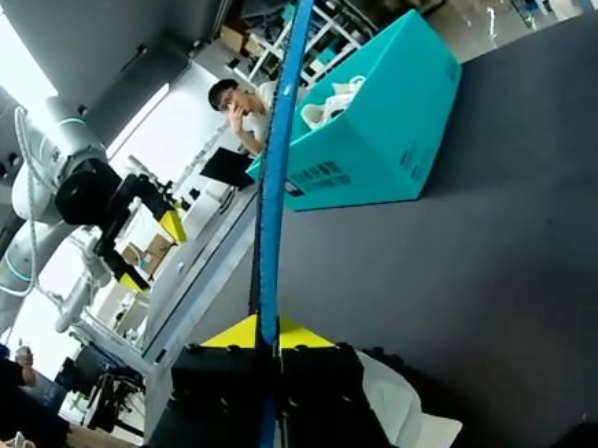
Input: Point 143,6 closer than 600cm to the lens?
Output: Yes
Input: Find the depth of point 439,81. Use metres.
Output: Roughly 0.361m.
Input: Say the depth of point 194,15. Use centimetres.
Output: The depth is 357.0cm.
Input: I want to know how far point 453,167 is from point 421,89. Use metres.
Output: Looks like 0.120m.
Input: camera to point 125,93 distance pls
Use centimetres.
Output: Estimated at 379.1cm.
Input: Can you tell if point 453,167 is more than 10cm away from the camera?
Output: Yes
